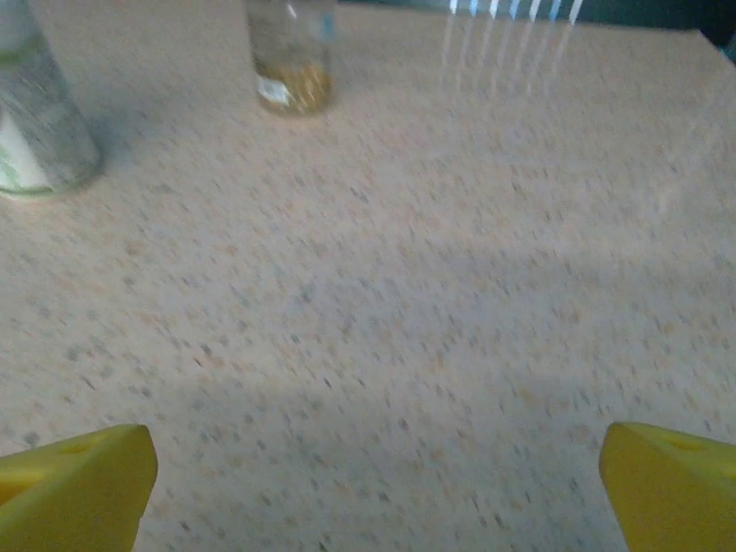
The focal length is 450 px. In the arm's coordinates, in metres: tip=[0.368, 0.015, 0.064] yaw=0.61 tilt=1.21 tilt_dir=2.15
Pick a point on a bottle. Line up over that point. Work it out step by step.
Bottle: pixel (292, 31)
Going straight down, the gripper lands at: (363, 521)
Gap right in the image ≈ -0.042 m
Gap up in the image ≈ 0.222 m
Image right, in the arm's axes = (cos(yaw), sin(yaw)) = (cos(0.61), sin(0.61)) = (0.820, 0.573)
Image up, in the arm's axes = (-sin(yaw), cos(yaw)) = (-0.573, 0.820)
Move = gap right × image right + gap up × image up = -0.042 × (0.820, 0.573) + 0.222 × (-0.573, 0.820) = (-0.162, 0.158) m
Target = tip + move = (0.368, 0.015) + (-0.162, 0.158) = (0.206, 0.173) m
Distance to move = √((-0.162)² + 0.158²) = 0.226 m
Lined up before moving (within 0.02 m)? 0.226 ≥ 0.02, so no
